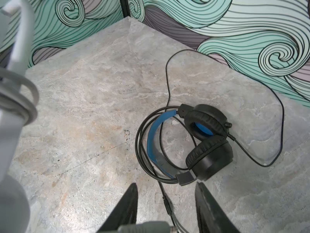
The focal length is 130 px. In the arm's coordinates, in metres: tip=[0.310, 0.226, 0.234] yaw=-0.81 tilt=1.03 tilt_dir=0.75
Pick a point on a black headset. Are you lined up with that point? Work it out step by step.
Black headset: at (206, 141)
Where the gripper would land if lowered straight down: (163, 198)
Gap right in the picture: about 0.083 m
Gap up in the picture: about 0.086 m
Picture right, in the arm's axes = (cos(yaw), sin(yaw)) = (cos(-0.81), sin(-0.81)) = (0.689, -0.724)
Picture up, in the arm's axes = (-sin(yaw), cos(yaw)) = (0.724, 0.689)
Move = gap right * picture right + gap up * picture up = 0.083 * (0.689, -0.724) + 0.086 * (0.724, 0.689) = (0.119, -0.001) m
New position = tip + move = (0.310, 0.226) + (0.119, -0.001) = (0.429, 0.225) m
Length of the move = sqrt(0.119^2 + (-0.001)^2) = 0.119 m
Lined up (within 0.02 m)? 0.119 >= 0.02, so no
